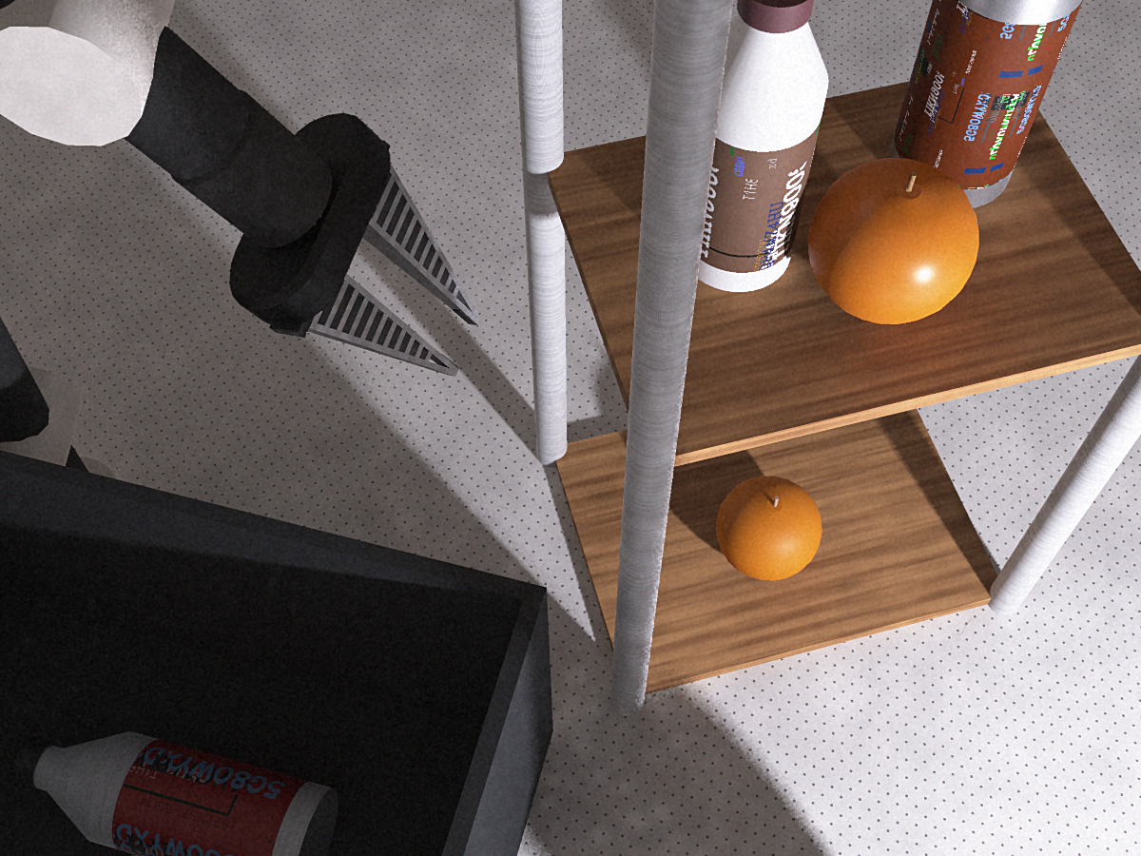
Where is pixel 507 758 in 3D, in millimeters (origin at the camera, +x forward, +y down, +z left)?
(660, 165, 32)

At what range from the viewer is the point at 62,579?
2.714 ft

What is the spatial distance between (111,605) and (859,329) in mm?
507

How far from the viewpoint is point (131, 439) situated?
0.961m

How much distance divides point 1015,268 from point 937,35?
0.405 ft

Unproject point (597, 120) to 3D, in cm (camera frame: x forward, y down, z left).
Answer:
(112.5, -26.2, -2.3)

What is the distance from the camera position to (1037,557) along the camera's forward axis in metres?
0.814

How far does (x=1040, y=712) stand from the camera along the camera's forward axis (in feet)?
2.793

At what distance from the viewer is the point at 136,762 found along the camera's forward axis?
30.25 inches

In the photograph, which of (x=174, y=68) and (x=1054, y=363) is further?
(x=1054, y=363)

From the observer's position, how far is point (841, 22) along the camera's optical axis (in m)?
1.187

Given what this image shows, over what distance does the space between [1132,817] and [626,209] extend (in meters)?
0.497

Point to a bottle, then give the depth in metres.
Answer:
(178, 799), 0.755 metres

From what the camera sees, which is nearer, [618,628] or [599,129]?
[618,628]

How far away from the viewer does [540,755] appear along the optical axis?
2.645 feet

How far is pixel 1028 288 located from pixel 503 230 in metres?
0.510

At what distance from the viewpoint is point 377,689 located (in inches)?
33.09

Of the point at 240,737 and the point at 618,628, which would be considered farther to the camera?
the point at 240,737
